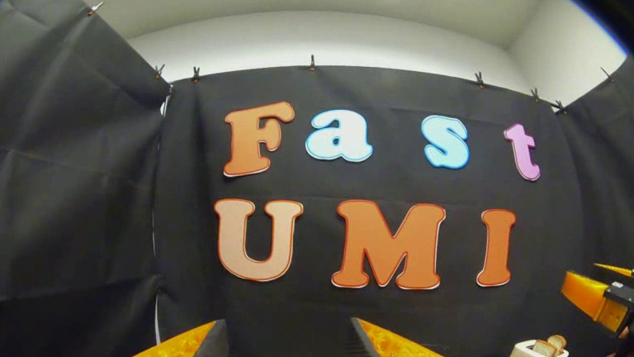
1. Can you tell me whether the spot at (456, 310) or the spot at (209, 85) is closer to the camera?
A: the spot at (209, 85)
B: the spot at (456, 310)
B
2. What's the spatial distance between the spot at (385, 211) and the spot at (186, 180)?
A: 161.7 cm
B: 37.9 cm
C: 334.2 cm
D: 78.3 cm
D
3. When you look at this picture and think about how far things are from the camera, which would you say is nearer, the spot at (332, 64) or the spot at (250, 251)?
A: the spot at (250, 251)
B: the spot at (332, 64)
A
